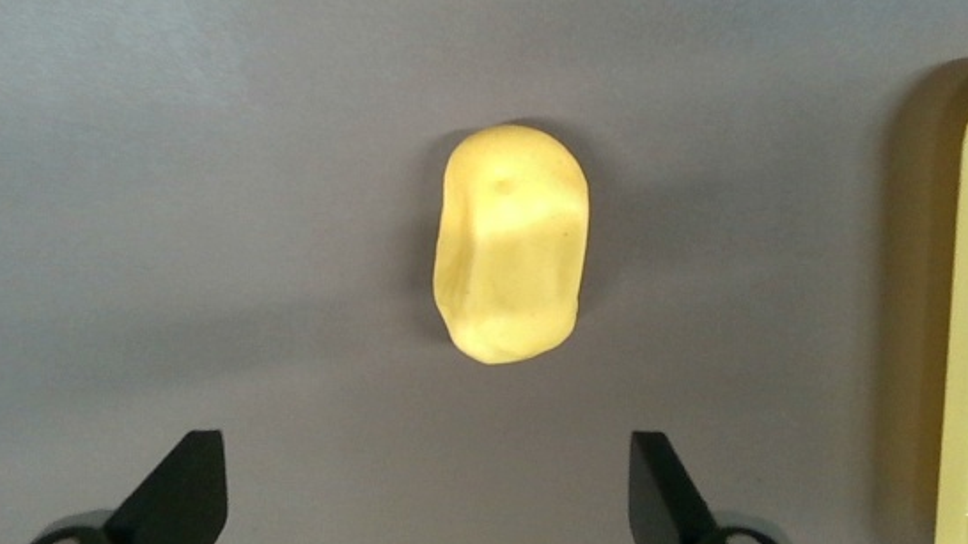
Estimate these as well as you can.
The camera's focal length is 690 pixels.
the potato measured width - 6cm
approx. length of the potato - 9cm
